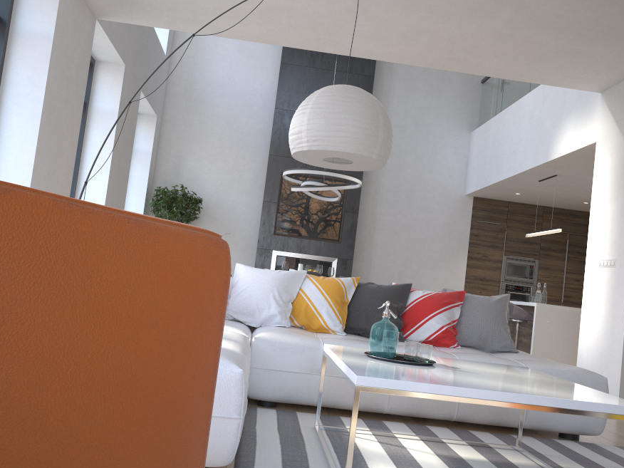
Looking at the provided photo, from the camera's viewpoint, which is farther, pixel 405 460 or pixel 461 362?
pixel 461 362

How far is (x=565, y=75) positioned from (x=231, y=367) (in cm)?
500

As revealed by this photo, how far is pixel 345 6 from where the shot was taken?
16.8ft

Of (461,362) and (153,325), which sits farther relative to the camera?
(461,362)

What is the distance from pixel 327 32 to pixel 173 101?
499 cm

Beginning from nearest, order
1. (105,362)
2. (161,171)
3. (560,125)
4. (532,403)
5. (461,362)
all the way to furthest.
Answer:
(105,362) → (532,403) → (461,362) → (560,125) → (161,171)

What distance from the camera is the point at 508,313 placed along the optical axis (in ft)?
15.1

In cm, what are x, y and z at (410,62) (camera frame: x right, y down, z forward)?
(96, -167, 615)

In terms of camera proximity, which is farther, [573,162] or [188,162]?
[188,162]

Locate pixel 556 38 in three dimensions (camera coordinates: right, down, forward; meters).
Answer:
(2.02, -1.61, 5.23)

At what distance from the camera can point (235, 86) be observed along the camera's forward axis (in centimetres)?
1017

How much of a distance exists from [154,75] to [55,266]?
8.90 meters

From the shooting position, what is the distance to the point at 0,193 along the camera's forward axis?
58 centimetres

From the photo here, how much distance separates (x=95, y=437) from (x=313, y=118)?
287 centimetres

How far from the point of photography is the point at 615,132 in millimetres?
5991

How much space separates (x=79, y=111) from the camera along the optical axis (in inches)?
230

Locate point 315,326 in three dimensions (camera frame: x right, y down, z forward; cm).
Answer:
(3, 62, 424)

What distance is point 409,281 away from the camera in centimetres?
1018

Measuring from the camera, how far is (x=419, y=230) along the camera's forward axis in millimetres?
10252

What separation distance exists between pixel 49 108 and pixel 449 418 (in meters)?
3.83

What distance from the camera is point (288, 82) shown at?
992 centimetres

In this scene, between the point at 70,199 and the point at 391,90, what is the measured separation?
10.1 metres

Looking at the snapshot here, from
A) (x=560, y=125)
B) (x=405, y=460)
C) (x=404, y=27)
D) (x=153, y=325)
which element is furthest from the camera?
(x=560, y=125)
